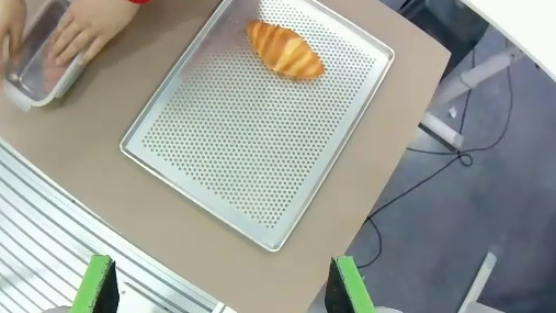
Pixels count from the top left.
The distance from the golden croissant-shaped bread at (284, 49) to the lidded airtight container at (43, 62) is 41.9 cm.
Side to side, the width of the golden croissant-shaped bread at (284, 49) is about 7.2 cm.
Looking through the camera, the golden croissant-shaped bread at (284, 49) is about 61.2 cm away.
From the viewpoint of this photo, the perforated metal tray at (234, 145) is 63.9 cm away.
